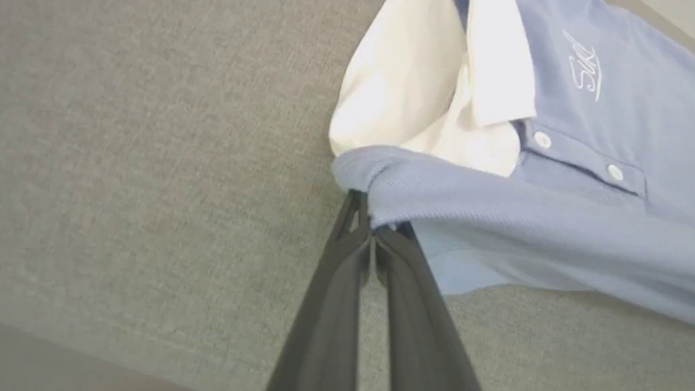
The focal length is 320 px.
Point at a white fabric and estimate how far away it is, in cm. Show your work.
Pixel: (437, 84)
Edges: (360, 42), (532, 64)
Size in the image = sqrt((532 - 360)^2 + (64 - 42)^2) = 173 px
Physical size: about 10.8 cm
Distance = focal length * physical size / size in the image = 320 * 10.8 / 173 = 20.0 cm
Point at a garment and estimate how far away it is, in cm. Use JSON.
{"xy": [672, 181], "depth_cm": 24.1}
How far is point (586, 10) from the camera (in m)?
0.280
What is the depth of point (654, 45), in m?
0.304
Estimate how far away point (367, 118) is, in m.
0.175
